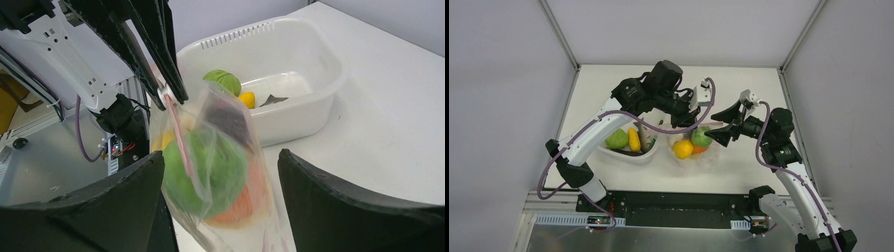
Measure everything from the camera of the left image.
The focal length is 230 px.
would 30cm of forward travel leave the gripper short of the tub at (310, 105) No.
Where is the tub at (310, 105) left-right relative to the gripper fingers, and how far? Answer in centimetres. Right: 14.6cm.
